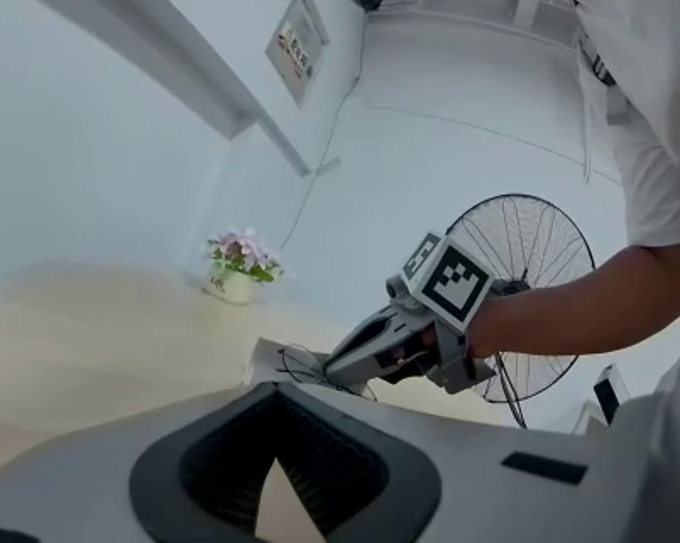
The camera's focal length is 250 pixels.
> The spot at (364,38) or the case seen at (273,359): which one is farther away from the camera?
Of the spot at (364,38) and the case seen at (273,359), the one sitting further away is the spot at (364,38).
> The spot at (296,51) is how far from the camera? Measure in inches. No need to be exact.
The estimated depth of the spot at (296,51) from the camera is 43 in.
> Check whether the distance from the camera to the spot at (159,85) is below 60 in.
Yes
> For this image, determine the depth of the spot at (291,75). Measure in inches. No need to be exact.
From the viewpoint of this photo, the spot at (291,75) is 44 in away.
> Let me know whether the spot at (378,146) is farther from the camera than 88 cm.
Yes
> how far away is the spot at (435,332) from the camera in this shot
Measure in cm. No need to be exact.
The spot at (435,332) is at a depth of 24 cm.
